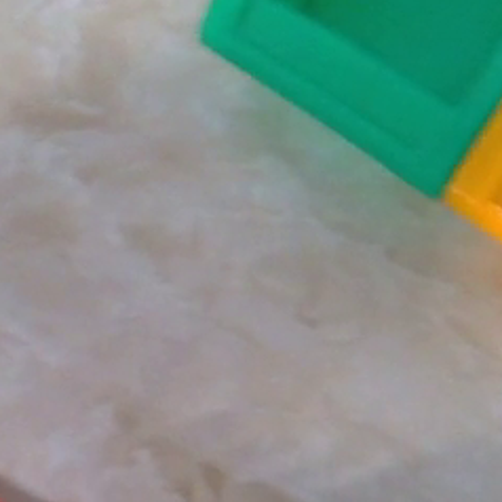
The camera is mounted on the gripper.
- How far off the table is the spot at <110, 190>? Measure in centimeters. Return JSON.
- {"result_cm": 0.0}
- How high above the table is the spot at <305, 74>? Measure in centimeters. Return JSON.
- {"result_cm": 3.4}
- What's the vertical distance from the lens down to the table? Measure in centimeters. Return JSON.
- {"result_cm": 26.5}
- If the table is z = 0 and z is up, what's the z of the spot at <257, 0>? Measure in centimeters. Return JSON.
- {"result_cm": 4.4}
